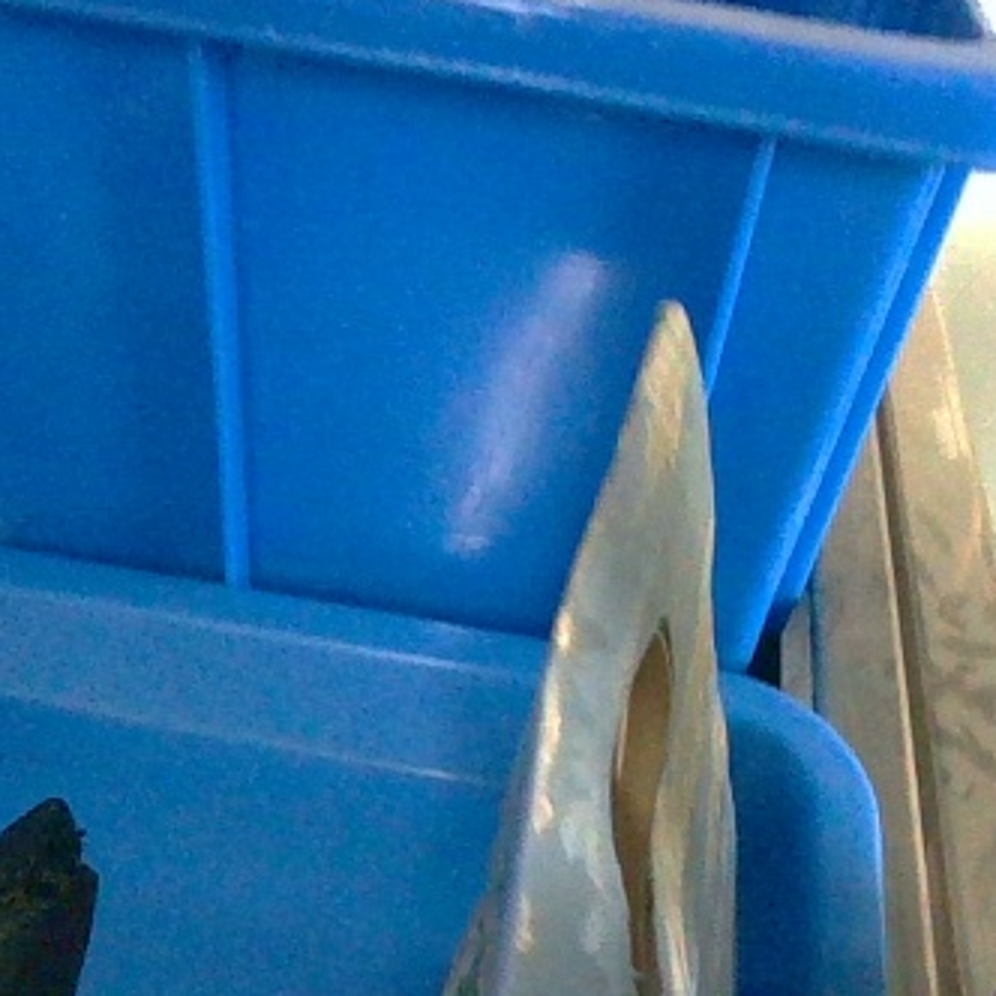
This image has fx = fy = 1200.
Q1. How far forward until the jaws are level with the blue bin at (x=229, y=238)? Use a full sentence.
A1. Along the gripper's pointing direction, the blue bin at (x=229, y=238) lies ahead of the fingertips by 0.144 m.

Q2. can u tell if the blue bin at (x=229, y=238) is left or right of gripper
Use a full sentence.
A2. From the hand's current position, the blue bin at (x=229, y=238) is to the left.

